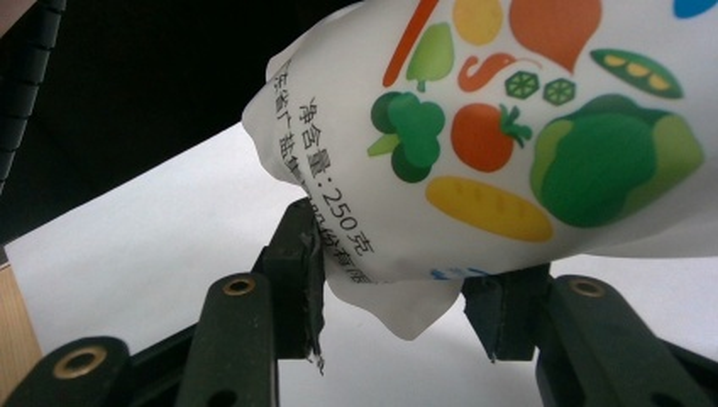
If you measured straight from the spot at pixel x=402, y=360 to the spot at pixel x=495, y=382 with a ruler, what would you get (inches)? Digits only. 1.5
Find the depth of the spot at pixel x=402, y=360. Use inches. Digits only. 6.2
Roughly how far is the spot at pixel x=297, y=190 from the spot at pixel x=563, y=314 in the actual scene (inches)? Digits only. 9.5
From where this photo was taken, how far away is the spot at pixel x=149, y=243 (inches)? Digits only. 10.9
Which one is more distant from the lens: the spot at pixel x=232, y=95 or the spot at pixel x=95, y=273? spot at pixel x=232, y=95
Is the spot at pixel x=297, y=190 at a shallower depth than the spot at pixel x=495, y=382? No.
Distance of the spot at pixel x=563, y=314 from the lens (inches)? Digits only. 2.5
